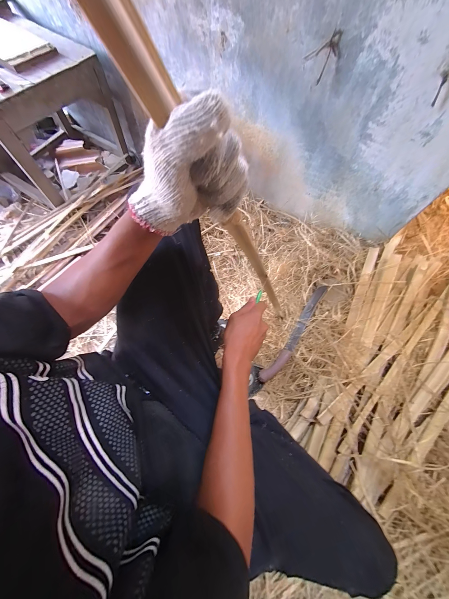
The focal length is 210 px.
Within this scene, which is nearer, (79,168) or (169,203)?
(169,203)

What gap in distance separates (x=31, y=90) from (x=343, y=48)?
876mm

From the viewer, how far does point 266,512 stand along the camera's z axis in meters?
0.335

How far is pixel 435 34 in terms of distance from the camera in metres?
0.410

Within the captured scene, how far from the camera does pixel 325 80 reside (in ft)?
1.743

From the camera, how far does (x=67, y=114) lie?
1.136 m

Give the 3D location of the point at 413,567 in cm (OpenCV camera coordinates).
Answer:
(45.3, 64.1, 51.2)

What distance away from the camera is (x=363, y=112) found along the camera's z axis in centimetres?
54.8

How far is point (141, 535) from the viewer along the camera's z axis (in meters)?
0.226

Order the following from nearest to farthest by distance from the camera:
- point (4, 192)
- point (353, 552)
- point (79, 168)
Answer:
point (353, 552), point (4, 192), point (79, 168)

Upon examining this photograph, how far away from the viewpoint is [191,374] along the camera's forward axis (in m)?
0.355

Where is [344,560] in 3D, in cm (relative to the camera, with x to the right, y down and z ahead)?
(19.1, 41.7, 34.1)

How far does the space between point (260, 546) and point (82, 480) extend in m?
0.283

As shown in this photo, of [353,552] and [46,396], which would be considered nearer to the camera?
[46,396]

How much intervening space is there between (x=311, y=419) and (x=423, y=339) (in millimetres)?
420

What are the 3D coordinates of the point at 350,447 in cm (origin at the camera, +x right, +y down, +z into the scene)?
(34.6, 40.5, 58.7)

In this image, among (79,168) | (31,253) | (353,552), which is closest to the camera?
(353,552)

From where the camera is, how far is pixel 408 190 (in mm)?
639

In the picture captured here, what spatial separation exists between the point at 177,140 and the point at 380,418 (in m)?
0.783

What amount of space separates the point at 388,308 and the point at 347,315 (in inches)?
4.79

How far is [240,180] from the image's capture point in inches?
7.30

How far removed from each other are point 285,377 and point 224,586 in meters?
0.526
